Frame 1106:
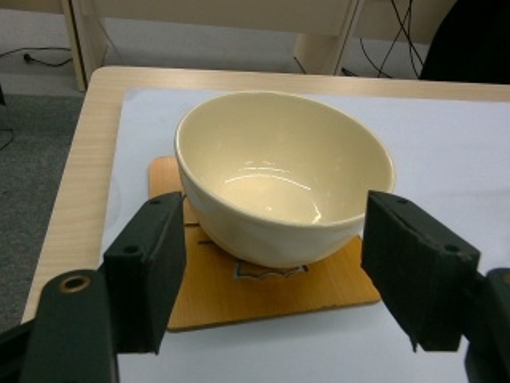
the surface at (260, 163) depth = 0.248 meters
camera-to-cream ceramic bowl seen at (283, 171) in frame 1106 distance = 0.251 meters
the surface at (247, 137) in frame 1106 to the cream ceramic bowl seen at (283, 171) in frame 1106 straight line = 0.035 meters
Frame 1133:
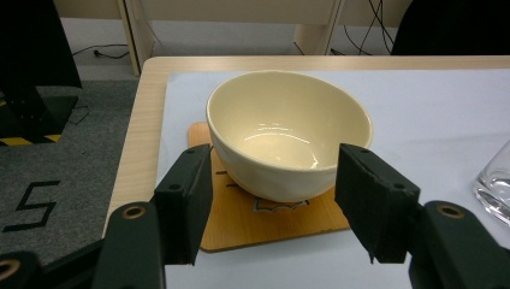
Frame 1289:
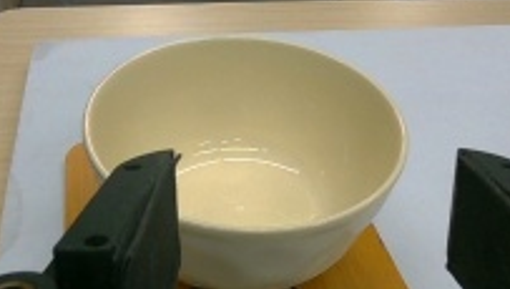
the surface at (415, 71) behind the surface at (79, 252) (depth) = 0.311 meters
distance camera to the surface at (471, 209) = 0.093 meters
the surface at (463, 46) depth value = 0.415 meters
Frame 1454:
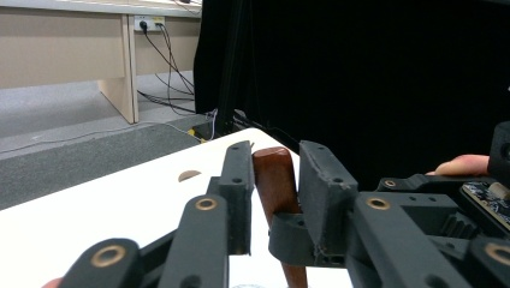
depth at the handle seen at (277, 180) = 0.108 meters
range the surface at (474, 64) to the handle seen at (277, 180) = 1.059 meters
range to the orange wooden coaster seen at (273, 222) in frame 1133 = 0.198 meters
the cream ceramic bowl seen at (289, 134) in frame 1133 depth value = 0.250 meters
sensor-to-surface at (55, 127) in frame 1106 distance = 1.342 meters
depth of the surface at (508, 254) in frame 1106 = 0.254 meters
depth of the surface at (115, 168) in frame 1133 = 1.057 meters
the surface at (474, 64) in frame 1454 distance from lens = 0.843 meters
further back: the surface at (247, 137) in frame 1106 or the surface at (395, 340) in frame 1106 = the surface at (247, 137) in frame 1106
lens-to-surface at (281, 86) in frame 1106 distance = 0.440 meters
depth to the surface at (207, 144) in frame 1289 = 0.261 meters
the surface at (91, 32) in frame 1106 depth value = 1.562 meters
